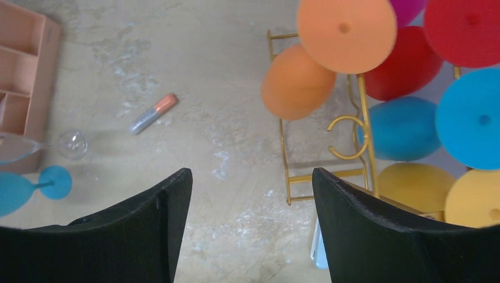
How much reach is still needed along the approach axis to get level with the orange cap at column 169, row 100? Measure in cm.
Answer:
31.7 cm
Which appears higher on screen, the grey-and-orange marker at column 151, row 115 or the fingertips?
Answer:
the grey-and-orange marker at column 151, row 115
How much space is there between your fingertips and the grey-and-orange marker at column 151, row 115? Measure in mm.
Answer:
439 mm
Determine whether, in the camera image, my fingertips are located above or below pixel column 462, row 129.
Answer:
below
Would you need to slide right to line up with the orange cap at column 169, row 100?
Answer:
no
